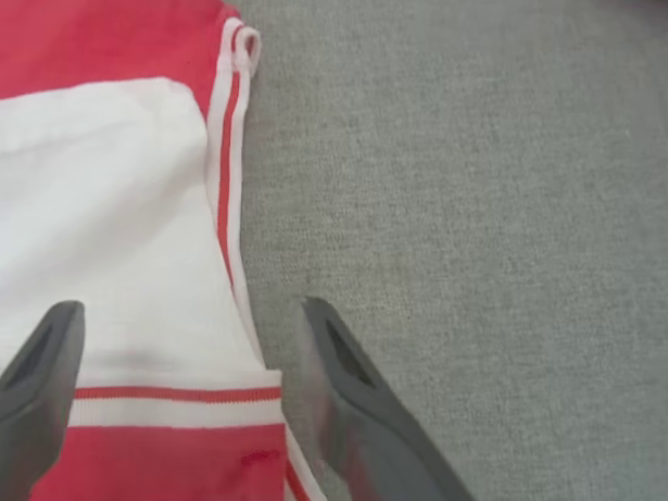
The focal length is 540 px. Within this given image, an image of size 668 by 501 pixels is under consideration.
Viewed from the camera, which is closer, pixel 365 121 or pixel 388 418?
pixel 388 418

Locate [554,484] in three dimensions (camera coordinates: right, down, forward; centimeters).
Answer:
(6.4, 6.9, 17.0)

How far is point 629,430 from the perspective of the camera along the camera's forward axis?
177mm

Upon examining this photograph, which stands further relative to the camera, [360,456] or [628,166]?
[628,166]

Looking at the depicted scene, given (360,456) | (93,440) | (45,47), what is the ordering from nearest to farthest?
(360,456) < (93,440) < (45,47)

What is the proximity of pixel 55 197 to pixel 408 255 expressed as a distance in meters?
0.113

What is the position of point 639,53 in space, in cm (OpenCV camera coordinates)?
(10.5, -6.9, 22.1)

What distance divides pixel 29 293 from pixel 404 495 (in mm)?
125

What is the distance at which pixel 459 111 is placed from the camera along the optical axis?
0.203m

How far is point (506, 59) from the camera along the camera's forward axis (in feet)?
0.698

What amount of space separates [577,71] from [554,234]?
0.063 metres

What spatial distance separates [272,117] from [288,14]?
0.044 metres

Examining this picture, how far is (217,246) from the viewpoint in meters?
0.166

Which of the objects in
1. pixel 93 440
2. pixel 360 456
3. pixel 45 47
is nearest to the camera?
pixel 360 456

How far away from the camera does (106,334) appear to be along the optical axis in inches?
5.83

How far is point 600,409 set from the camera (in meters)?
0.177

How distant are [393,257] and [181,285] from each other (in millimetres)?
69

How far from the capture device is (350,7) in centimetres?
21.3

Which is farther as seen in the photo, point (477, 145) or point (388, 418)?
point (477, 145)

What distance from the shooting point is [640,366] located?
7.19 inches

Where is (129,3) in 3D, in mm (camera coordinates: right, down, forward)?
(-72, -88, 186)

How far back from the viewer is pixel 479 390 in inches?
6.85

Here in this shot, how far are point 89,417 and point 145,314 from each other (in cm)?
3.5
